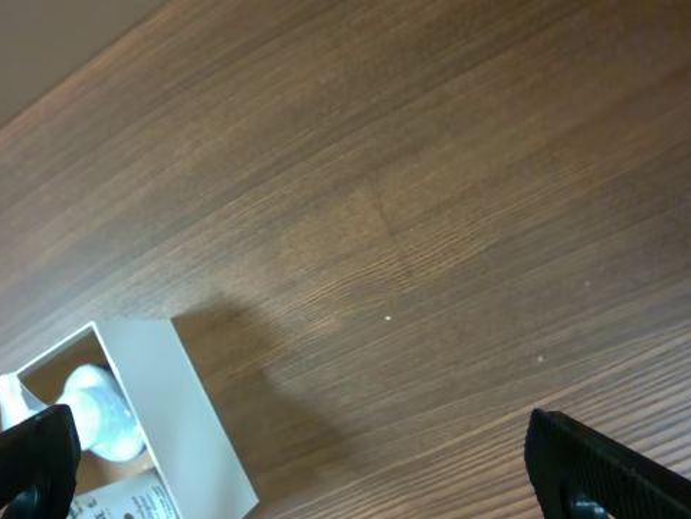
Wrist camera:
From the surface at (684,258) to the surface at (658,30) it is 180 millimeters.
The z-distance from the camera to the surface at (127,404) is 332 millimeters.
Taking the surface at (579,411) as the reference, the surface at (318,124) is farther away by 70 millimeters.
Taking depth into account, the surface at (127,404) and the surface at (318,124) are 284 millimeters apart.
